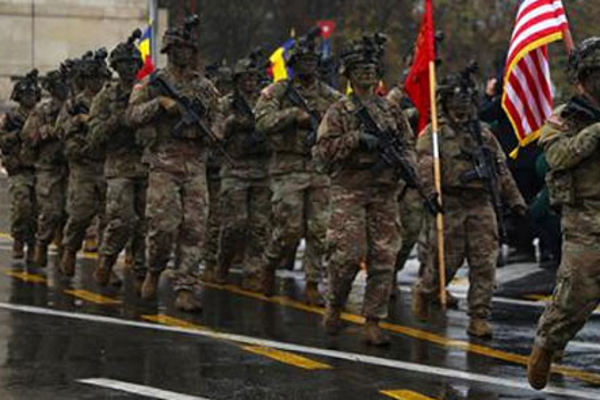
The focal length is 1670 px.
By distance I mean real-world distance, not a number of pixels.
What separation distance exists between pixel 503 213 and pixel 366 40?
211 centimetres

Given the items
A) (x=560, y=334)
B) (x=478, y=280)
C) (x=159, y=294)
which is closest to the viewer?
(x=560, y=334)

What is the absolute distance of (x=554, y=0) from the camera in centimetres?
1361

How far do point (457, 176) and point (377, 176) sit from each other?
102cm

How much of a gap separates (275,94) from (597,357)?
4.19m

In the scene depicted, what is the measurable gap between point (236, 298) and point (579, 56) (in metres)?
5.75

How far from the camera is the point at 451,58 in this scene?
6738 cm

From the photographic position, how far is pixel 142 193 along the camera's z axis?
48.4ft

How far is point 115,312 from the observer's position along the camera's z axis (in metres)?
13.3

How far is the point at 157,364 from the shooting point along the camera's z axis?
10609mm

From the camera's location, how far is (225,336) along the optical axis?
39.2 feet

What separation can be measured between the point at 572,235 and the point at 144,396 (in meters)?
2.56

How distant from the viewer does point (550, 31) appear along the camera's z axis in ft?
44.3

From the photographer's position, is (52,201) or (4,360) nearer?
(4,360)

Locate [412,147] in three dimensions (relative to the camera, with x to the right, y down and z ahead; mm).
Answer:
(818, -384, 12128)

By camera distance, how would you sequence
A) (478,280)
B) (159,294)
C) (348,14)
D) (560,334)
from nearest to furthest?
(560,334)
(478,280)
(159,294)
(348,14)

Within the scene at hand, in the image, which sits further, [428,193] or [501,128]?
[501,128]

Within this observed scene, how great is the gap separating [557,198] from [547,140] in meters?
0.33

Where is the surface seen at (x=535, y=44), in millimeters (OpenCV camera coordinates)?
(1908, -1261, 13441)

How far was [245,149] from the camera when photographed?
49.7 ft

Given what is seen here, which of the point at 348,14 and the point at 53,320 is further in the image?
the point at 348,14

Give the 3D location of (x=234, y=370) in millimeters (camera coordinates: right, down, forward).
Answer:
(-401, 1054, 10371)

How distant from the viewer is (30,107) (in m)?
18.4
